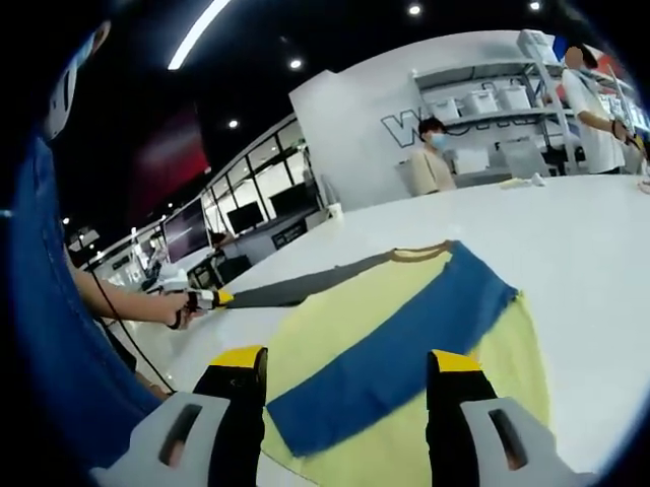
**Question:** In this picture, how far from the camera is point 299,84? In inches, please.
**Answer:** 99.1in or so.

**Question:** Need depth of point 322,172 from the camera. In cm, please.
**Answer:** That's 279.9cm.

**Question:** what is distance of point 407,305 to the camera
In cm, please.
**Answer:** 28.2cm from the camera.

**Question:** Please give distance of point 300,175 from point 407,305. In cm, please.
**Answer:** About 404.8cm, straight-line.

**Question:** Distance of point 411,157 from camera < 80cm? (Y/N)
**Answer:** N.

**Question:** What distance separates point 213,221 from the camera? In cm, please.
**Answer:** Approximately 574.4cm.

